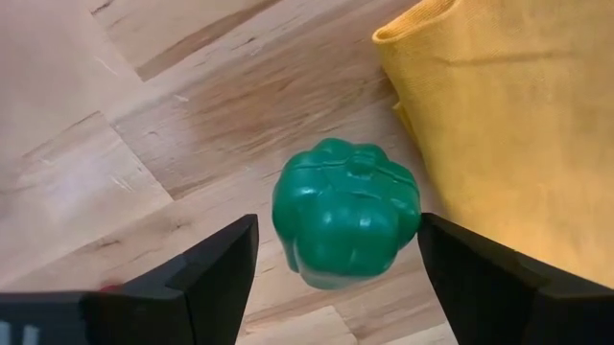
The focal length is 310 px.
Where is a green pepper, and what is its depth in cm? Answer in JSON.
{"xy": [346, 208], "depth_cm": 8.4}
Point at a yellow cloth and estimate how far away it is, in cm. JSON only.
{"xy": [499, 125], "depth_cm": 10.2}
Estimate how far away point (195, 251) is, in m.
0.076
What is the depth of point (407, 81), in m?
0.089
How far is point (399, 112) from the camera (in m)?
0.110
